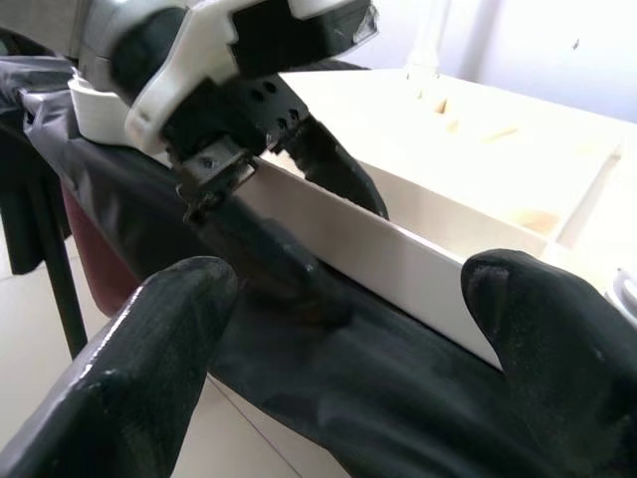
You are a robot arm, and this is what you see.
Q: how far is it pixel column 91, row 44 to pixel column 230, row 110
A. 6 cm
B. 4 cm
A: A.
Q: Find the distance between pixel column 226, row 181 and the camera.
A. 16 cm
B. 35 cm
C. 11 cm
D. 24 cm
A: A.
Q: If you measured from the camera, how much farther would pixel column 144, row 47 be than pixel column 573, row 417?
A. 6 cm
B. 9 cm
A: B.
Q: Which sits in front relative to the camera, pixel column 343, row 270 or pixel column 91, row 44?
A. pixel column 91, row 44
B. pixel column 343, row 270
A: A.
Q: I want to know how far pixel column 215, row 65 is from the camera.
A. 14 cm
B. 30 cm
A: A.
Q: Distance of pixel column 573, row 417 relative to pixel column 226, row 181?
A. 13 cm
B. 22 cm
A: A.
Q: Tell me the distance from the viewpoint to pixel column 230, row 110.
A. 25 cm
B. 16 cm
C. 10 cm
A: B.
